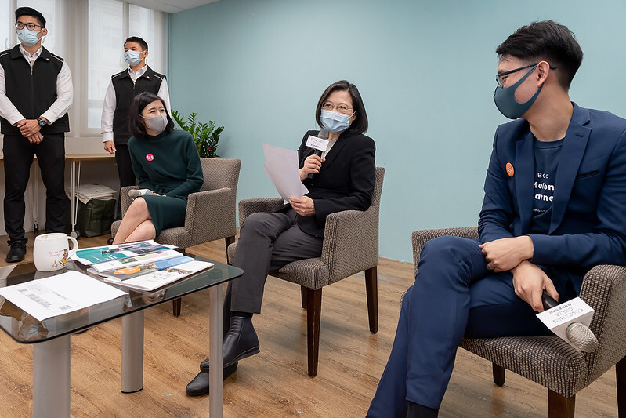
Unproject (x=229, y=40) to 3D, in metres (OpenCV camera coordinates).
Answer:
(-0.85, -1.73, 4.79)

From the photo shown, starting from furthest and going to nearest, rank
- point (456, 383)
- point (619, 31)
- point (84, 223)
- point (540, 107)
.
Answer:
point (84, 223)
point (619, 31)
point (456, 383)
point (540, 107)

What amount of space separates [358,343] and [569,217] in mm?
1155

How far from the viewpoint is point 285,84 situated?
434 cm

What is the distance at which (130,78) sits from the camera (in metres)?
4.07

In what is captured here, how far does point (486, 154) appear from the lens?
3.20 meters

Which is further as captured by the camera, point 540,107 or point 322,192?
point 322,192

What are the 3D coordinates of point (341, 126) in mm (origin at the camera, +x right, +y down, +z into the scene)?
(138, -391, 2223)

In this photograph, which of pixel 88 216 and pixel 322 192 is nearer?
pixel 322 192

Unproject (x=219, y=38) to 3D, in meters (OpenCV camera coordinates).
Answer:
(-0.97, -1.78, 4.88)

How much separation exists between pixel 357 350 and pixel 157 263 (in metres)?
1.07

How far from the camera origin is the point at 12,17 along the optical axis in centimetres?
401

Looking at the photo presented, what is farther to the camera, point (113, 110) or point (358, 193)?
point (113, 110)

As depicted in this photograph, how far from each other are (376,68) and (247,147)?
1650 mm

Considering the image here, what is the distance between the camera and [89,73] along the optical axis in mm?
4586

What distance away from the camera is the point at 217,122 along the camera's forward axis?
4.98 m

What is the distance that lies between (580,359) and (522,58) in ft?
2.82

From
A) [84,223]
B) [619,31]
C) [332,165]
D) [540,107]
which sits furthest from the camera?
[84,223]

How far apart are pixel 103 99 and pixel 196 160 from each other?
258cm

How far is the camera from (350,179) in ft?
7.25

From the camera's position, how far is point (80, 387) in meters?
1.76

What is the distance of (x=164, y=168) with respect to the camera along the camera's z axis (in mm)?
2756

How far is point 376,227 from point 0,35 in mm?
3744
